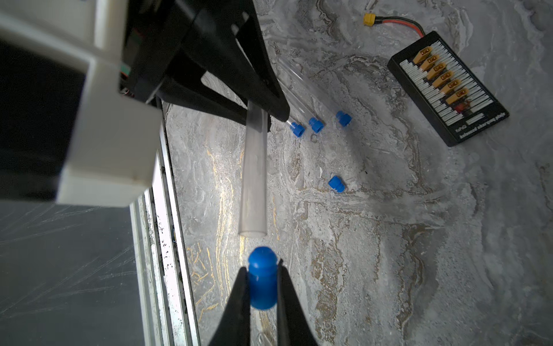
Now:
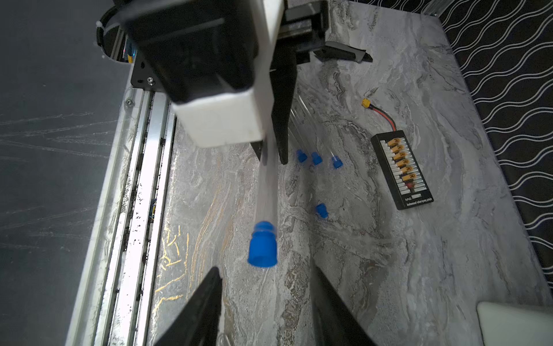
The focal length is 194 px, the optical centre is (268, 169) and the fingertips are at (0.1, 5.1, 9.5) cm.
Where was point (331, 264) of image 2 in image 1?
[364, 242]
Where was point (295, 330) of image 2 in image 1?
[335, 320]
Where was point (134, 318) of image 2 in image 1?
[187, 328]
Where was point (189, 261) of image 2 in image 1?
[215, 272]
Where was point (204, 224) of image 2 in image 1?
[218, 235]
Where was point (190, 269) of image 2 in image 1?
[218, 280]
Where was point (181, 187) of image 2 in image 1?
[189, 207]
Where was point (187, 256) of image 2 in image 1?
[212, 268]
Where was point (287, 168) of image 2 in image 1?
[286, 149]
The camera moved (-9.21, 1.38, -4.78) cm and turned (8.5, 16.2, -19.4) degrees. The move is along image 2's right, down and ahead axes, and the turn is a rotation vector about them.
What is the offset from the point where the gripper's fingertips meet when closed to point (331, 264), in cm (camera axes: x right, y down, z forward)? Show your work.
In image 1: (364, 242)
Lens distortion: small
Without the rotation = (364, 242) rotated by (-8.5, -16.2, 19.4) degrees = (275, 289)
Shift in x = 275 - 331 = -56 px
Pixels from centre = 275 - 268 = 7 px
Depth = (focal length * move right - pixels from centre * move ahead) / shift = (194 * (-9.21) - 7 * (-4.78)) / (-56) = (-1786.74 - (-33.46)) / (-56) = -1753.28 / (-56) = 31.3 cm
Right of the camera: about 10.4 cm
Down from the camera: about 14.3 cm
Offset = (right, down, depth) - fingertips = (10.4, 14.3, 31.3) - (0.1, 5.1, 9.5) = (10.3, 9.2, 21.8) cm
Between the fingers? no
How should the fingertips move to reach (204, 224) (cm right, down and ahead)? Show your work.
In image 1: (218, 235)
Lens distortion: small
Without the rotation = (218, 235) rotated by (-8.5, -16.2, 19.4) degrees = (118, 246)
Shift in x = 118 - 204 = -86 px
Pixels from centre = 118 - 268 = -150 px
Depth = (focal length * move right - pixels from centre * move ahead) / shift = (194 * (-9.21) - (-150) * (-4.78)) / (-86) = (-1786.74 - 717) / (-86) = -2503.74 / (-86) = 29.1 cm
Right of the camera: about -9.6 cm
Down from the camera: about 7.7 cm
Offset = (right, down, depth) - fingertips = (-9.6, 7.7, 29.1) - (0.1, 5.1, 9.5) = (-9.7, 2.6, 19.6) cm
Between the fingers? no
